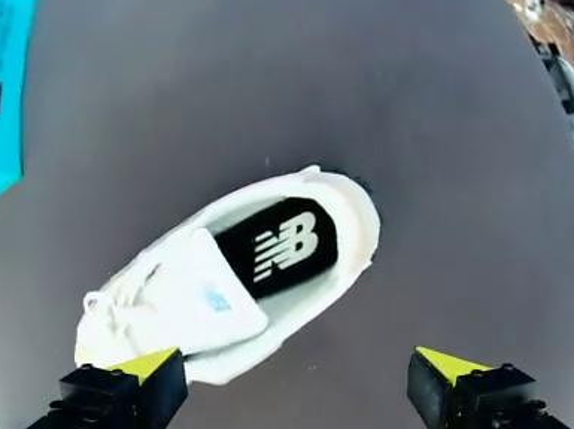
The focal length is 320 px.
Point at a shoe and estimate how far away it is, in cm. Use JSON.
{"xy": [249, 270], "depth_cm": 22.4}
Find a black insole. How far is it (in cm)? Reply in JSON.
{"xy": [282, 248], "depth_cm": 22.1}
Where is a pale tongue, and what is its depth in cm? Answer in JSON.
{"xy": [203, 307], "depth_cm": 17.2}
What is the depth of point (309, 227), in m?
0.22
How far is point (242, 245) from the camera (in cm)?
22.3
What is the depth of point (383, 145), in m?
0.26
